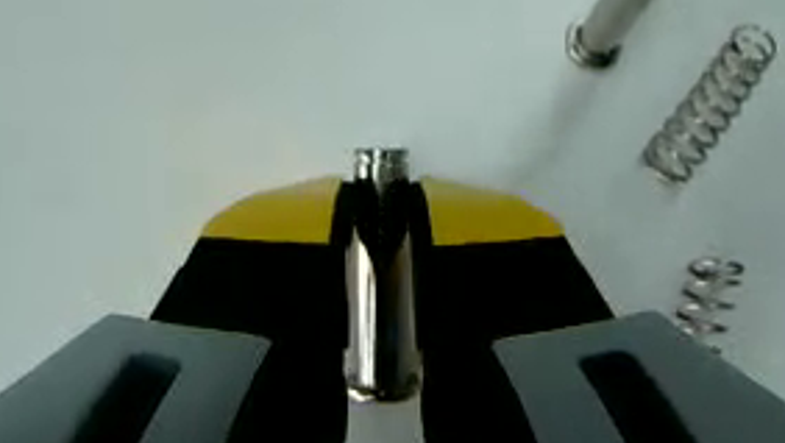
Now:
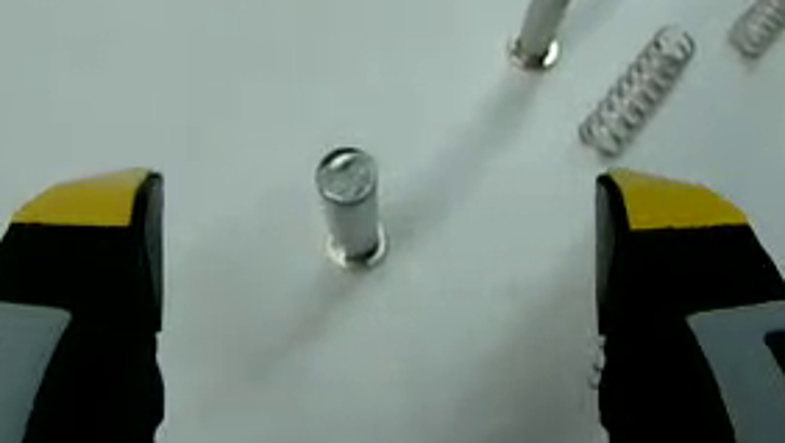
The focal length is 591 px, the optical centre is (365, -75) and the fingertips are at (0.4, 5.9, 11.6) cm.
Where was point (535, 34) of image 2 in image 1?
[603, 29]
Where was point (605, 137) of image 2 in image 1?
[673, 159]
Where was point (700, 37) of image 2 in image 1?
[779, 37]
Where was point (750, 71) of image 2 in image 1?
out of view
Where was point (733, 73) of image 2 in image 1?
out of view
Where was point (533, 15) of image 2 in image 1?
[603, 8]
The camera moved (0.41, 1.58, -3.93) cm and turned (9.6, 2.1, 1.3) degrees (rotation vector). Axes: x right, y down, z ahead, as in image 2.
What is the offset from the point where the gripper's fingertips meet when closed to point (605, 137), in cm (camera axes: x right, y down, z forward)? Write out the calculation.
Match in image 1: (673, 159)
Lens distortion: too large to triangulate
Depth by eye ≈ 15.9 cm
Right of the camera ≈ 7.2 cm
Down from the camera ≈ 6.4 cm
Offset = (right, down, depth) − fingertips = (7.2, 6.4, 15.9) − (0.4, 5.9, 11.6) = (6.8, 0.5, 4.3) cm
Between the fingers? no
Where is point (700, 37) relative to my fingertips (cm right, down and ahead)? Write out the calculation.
Match in image 1: (779, 37)
Lens distortion: large, but it mostly cancels out here
Corrected for the turn = (779, 37) rotated by (-9.6, -2.1, -1.3) degrees = (769, 130)
Parallax in y = 130 − 37 = 93 px
Pixels from centre = 130 − (-75) = 205 px
Depth = (focal length × move down − pixels from centre × move ahead) / parallax = (591 × 1.58 − 205 × (-3.93)) / 93 = (933.78 − (-805.65)) / 93 = 1739.43 / 93 = 18.7 cm
Right of the camera ≈ 12.1 cm
Down from the camera ≈ 4.1 cm
Offset = (right, down, depth) − fingertips = (12.1, 4.1, 18.7) − (0.4, 5.9, 11.6) = (11.7, -1.8, 7.1) cm
Between the fingers? no
